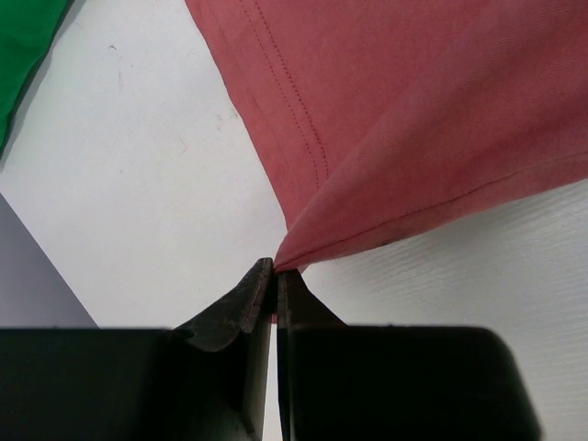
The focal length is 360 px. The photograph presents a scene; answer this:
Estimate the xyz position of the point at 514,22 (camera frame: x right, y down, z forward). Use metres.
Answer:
(0.074, -0.067, 0.117)

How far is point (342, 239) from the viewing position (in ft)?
0.478

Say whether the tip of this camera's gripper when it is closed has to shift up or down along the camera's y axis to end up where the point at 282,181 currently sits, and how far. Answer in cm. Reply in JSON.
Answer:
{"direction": "up", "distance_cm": 4.0}

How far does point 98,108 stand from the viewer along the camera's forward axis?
0.222 meters

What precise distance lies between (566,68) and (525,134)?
0.023 m

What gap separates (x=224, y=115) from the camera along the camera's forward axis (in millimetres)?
187

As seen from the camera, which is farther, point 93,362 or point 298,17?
point 298,17

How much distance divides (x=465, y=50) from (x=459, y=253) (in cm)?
8.4

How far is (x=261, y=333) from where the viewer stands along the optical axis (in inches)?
2.93

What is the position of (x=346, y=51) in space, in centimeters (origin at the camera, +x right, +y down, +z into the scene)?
(2.4, -7.3, 15.0)

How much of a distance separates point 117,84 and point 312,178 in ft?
0.431

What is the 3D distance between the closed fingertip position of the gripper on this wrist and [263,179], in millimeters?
60

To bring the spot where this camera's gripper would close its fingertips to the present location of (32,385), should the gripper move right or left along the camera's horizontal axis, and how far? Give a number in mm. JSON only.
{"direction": "left", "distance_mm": 17}

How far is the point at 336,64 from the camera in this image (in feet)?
0.503

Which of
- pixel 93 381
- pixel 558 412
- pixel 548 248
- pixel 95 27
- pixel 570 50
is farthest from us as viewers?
pixel 95 27

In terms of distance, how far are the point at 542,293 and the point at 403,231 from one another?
0.068m

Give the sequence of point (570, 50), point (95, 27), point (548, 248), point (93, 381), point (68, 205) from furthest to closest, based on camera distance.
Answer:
point (68, 205), point (95, 27), point (548, 248), point (570, 50), point (93, 381)

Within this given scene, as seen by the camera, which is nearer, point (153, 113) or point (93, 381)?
point (93, 381)

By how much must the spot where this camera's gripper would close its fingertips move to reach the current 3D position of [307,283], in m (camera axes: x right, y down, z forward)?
(0.015, 0.015, 0.055)

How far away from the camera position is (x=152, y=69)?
0.194 meters

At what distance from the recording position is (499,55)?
12.1cm

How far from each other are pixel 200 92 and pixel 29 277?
0.281 meters

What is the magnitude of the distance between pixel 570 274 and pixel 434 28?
113mm

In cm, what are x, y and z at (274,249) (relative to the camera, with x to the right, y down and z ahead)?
(-0.9, 1.3, 20.5)

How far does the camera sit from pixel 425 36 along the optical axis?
13.5 centimetres

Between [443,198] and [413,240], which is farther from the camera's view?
[413,240]

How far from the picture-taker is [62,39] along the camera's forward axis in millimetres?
213
